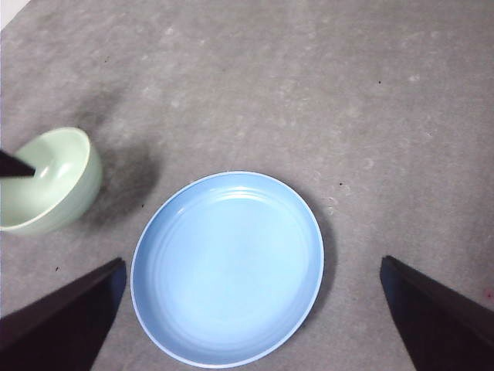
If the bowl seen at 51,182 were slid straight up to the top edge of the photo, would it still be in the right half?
no
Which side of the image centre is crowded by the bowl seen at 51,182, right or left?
left
